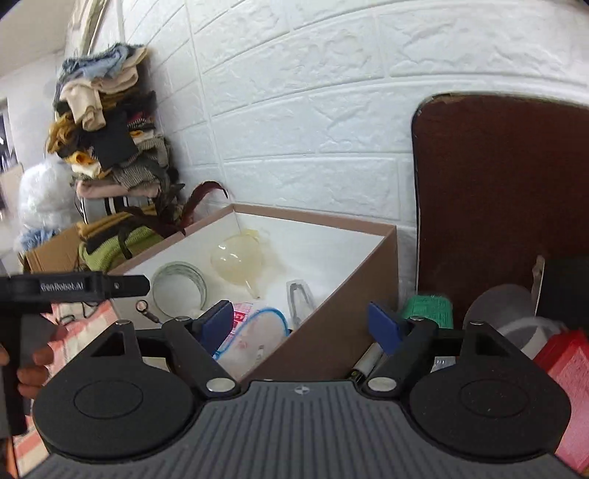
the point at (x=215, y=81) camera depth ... 355 millimetres
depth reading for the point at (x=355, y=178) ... 298 millimetres
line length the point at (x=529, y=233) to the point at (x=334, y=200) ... 223 millimetres
